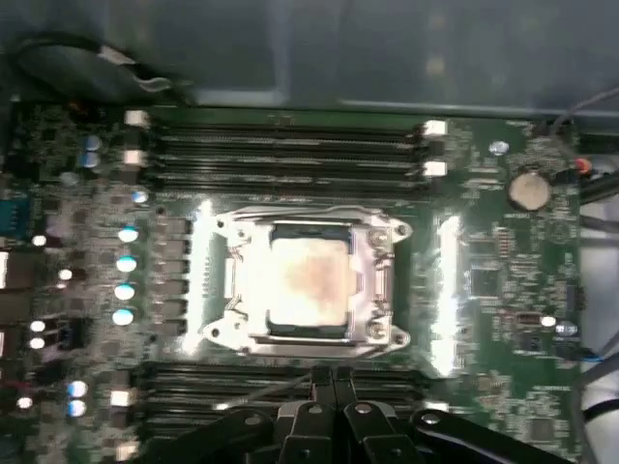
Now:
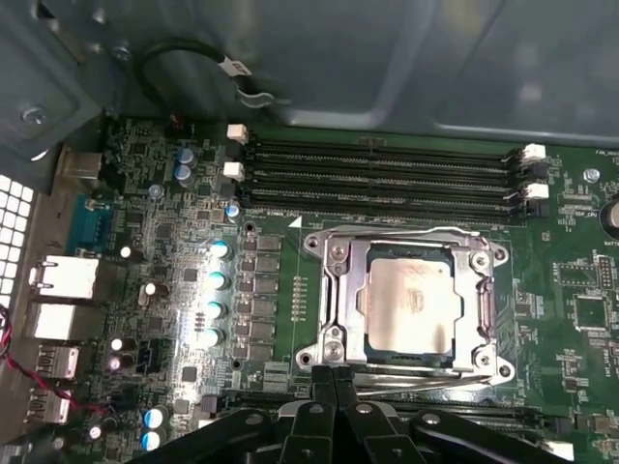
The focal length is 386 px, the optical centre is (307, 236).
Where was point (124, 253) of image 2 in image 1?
[38, 242]
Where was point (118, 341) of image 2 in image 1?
[39, 323]
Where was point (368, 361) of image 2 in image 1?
[271, 333]
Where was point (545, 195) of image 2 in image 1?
[442, 173]
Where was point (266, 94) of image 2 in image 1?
[161, 78]
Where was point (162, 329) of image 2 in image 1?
[83, 309]
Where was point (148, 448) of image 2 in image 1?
[74, 413]
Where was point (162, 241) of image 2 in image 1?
[77, 226]
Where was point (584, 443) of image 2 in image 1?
[468, 399]
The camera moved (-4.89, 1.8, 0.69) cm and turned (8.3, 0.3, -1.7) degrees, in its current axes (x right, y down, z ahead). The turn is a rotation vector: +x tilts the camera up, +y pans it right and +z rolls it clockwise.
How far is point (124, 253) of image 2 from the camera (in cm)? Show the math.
Match in image 1: (38, 242)
Lens distortion: small
Without the rotation = (38, 242) rotated by (-8.3, -0.3, 1.7) degrees = (31, 290)
Disparity in x = 31 - 124 = -93 px
Pixels from centre = 31 - 307 = -276 px
Depth = (focal length * move right - pixels from centre * move ahead) / disparity = (386 * (-4.89) - (-276) * 0.69) / (-93) = (-1887.54 - (-190.44)) / (-93) = -1697.1 / (-93) = 18.2 cm
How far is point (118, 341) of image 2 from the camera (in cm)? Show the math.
Match in image 1: (39, 323)
Lens distortion: small
Without the rotation = (39, 323) rotated by (-8.3, -0.3, 1.7) degrees = (21, 376)
Disparity in x = 21 - 118 = -97 px
Pixels from centre = 21 - 307 = -286 px
Depth = (focal length * move right - pixels from centre * move ahead) / disparity = (386 * (-4.89) - (-286) * 0.69) / (-97) = (-1887.54 - (-197.34)) / (-97) = -1690.2 / (-97) = 17.4 cm
